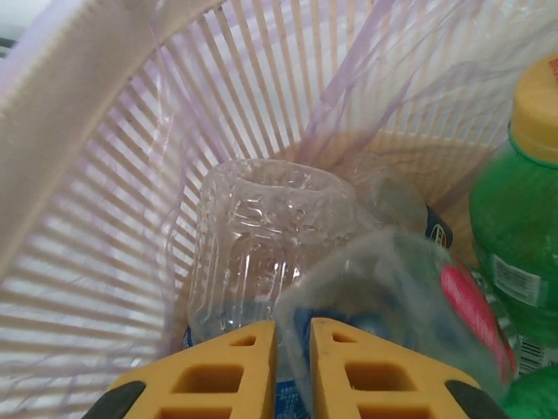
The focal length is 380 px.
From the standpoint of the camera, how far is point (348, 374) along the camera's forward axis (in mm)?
72

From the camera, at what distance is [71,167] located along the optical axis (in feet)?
0.33

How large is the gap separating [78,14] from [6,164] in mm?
37

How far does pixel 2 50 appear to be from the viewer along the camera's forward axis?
1.929 feet

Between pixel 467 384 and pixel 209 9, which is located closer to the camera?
pixel 467 384

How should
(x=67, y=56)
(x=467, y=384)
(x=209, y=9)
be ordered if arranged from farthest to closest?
1. (x=209, y=9)
2. (x=67, y=56)
3. (x=467, y=384)

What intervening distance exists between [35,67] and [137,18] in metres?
0.03

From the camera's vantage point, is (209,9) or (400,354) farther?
(209,9)

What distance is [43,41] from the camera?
84 millimetres

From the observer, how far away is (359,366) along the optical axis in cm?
7.2

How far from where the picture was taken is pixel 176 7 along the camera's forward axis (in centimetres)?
10.0

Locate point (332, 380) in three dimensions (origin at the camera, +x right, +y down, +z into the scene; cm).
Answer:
(0.9, 2.9, 6.5)

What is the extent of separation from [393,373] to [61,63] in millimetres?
96

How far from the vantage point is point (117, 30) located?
0.09 meters

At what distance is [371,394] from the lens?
6.1 centimetres

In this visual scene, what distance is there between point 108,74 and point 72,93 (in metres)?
0.01

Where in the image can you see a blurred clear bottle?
(397,287)

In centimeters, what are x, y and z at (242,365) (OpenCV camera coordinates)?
(-0.7, 2.9, 7.1)
